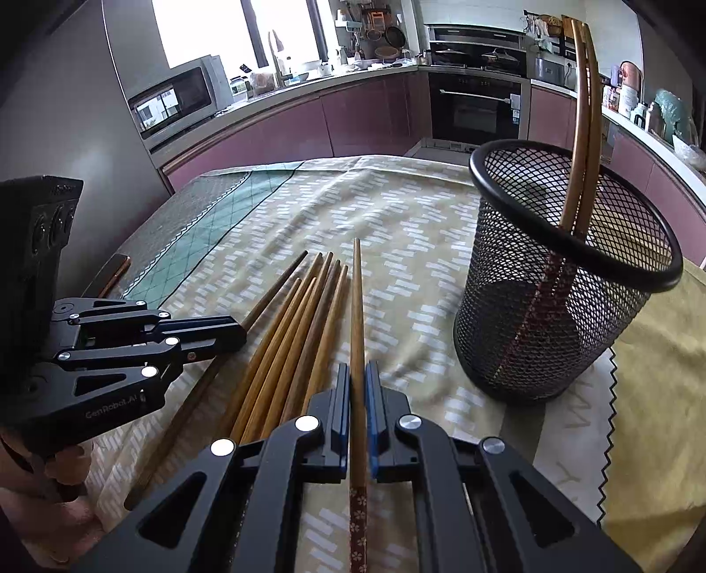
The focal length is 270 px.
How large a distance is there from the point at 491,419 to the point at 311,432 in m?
0.089

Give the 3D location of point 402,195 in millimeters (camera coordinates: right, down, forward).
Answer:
(46, -106, 243)

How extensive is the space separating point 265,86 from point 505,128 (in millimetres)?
1793

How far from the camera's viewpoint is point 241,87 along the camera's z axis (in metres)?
1.007

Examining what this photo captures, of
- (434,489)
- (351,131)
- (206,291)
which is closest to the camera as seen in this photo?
(434,489)

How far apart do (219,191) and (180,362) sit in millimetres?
315

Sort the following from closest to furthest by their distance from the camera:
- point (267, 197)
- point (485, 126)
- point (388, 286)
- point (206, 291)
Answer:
point (388, 286) → point (206, 291) → point (267, 197) → point (485, 126)

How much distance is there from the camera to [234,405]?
0.136 meters

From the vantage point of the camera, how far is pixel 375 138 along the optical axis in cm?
138.2

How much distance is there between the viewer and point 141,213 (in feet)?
1.395

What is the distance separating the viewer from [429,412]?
120 millimetres

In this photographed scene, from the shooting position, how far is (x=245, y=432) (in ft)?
0.401

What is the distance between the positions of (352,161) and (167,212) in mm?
306

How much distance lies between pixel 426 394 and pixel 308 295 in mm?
97

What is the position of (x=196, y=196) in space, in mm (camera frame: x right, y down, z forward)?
(-249, -171, 349)

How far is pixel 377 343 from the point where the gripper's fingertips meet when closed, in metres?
0.028

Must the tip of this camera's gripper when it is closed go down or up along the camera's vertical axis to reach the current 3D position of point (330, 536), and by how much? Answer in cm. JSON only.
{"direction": "down", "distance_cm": 6.8}

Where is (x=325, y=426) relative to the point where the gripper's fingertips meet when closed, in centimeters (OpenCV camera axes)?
(-1.1, 0.3, -4.7)

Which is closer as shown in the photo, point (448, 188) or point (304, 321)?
point (304, 321)

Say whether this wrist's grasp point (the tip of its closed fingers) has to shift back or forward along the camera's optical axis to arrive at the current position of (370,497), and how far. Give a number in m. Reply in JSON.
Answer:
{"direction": "back", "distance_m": 0.030}

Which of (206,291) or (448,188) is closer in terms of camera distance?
(206,291)

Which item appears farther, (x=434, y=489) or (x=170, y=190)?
(x=170, y=190)

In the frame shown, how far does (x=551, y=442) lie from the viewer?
0.095 m

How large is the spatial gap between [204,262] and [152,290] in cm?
7.0

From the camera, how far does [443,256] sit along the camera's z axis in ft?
0.599

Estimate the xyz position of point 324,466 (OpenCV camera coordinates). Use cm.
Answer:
(-0.9, 4.6, 6.7)

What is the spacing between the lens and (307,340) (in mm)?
154
